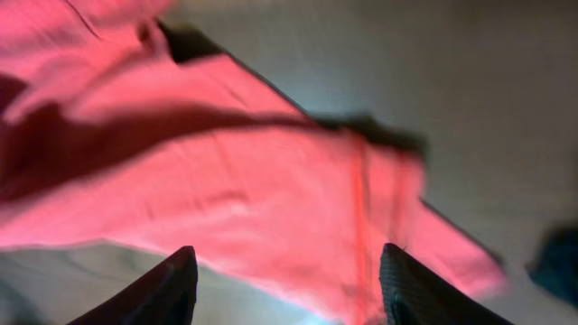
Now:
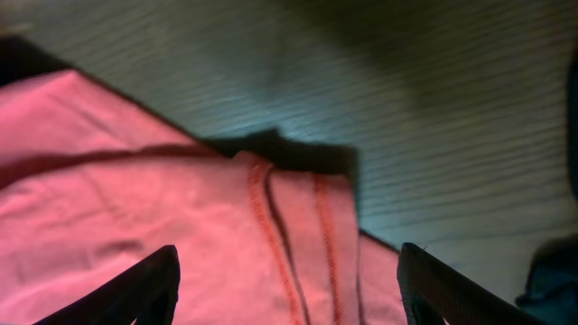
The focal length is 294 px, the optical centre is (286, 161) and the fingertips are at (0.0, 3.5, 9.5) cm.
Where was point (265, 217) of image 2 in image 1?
[355, 178]
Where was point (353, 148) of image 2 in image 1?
[425, 135]
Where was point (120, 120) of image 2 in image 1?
[251, 93]
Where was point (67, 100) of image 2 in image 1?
[215, 75]
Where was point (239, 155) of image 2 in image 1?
[340, 130]
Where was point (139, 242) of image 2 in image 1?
[246, 193]
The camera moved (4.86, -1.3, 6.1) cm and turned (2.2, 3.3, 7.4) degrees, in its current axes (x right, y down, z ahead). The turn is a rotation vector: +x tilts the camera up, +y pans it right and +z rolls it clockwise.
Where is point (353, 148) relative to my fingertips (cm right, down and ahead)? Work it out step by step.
Same point in image 1: (425, 135)
Lens distortion: small
With the camera's turn undone = (425, 135) rotated by (-2.2, -3.3, -7.4) degrees = (401, 131)
Parallax in x = 401 - 353 = 48 px
Pixels from centre = 401 - 286 = 115 px
Depth = (focal length * move right - pixels from centre * move ahead) / parallax = (294 * 4.86 - 115 * 6.1) / 48 = (1428.84 - 701.5) / 48 = 727.34 / 48 = 15.2 cm
Right of the camera = (x - centre x) * depth / focal length = (353 - 286) * 15.2 / 294 = 3.5 cm
Down from the camera = (y - centre y) * depth / focal length = (148 - 161) * 15.2 / 294 = -0.7 cm
Offset = (right, down, depth) - fingertips = (3.5, -0.7, 15.2) - (0.0, 3.5, 9.5) = (3.5, -4.2, 5.7) cm
If I closed now, would that point be between the fingertips? no
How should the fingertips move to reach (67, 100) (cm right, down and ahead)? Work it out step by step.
Same point in image 1: (215, 75)
Lens distortion: small
With the camera's turn undone = (215, 75) rotated by (-2.2, -3.3, -7.4) degrees = (188, 97)
Parallax in x = 188 - 67 = 121 px
Pixels from centre = 188 - 286 = -98 px
Depth = (focal length * move right - pixels from centre * move ahead) / parallax = (294 * 4.86 - (-98) * 6.1) / 121 = (1428.84 - (-597.8)) / 121 = 2026.64 / 121 = 16.7 cm
Right of the camera ~ -12.6 cm
Down from the camera ~ -3.5 cm
Offset = (right, down, depth) - fingertips = (-12.6, -3.5, 16.7) - (0.0, 3.5, 9.5) = (-12.6, -7.0, 7.2) cm
If I closed now, would that point be between the fingertips? no
